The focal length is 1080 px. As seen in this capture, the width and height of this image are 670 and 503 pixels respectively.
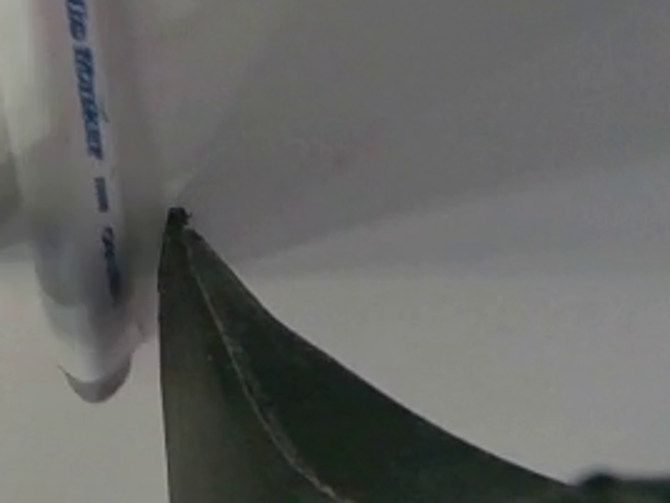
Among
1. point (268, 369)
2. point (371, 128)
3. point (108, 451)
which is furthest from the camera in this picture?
point (108, 451)

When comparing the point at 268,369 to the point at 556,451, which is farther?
the point at 556,451

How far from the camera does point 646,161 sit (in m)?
0.150

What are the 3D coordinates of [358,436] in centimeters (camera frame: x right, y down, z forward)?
(0.1, 1.3, 8.4)

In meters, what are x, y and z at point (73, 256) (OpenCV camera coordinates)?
(-0.035, 0.001, 0.145)

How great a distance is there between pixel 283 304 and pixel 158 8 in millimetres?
50

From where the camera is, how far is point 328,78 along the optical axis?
5.42 inches

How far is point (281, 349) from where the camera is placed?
0.338 feet

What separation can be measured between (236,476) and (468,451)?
1.7cm

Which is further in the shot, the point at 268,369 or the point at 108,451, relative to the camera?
the point at 108,451

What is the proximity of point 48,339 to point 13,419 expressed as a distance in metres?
0.019

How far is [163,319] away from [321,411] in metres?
0.058

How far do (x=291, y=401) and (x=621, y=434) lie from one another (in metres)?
0.103

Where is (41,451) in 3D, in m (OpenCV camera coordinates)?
(-0.048, 0.033, 0.176)

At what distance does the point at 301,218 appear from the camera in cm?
15.1

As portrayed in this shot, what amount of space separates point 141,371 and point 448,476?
98 mm

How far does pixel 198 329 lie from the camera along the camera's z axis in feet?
0.346

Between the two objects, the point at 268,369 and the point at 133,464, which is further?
the point at 133,464

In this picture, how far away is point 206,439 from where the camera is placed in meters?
0.095

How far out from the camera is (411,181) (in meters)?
0.149

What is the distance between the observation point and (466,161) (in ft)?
0.483

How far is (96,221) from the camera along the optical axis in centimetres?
14.3

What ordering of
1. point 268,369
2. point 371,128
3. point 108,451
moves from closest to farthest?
point 268,369 < point 371,128 < point 108,451
